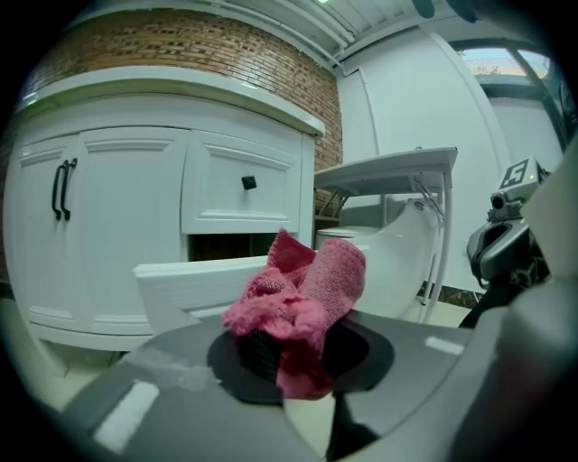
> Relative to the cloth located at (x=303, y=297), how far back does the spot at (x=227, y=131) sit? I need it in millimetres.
188 millimetres, approximately.
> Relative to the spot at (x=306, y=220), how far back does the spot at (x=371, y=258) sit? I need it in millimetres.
129 millimetres, approximately.
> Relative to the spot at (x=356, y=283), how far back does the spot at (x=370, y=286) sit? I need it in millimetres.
459 millimetres, approximately.
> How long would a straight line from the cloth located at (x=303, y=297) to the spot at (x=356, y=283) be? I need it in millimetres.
Estimated: 36 millimetres.
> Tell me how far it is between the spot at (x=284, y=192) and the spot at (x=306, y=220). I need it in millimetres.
Around 109 millimetres.
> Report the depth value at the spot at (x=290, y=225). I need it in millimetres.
Roughly 378 millimetres from the viewpoint.
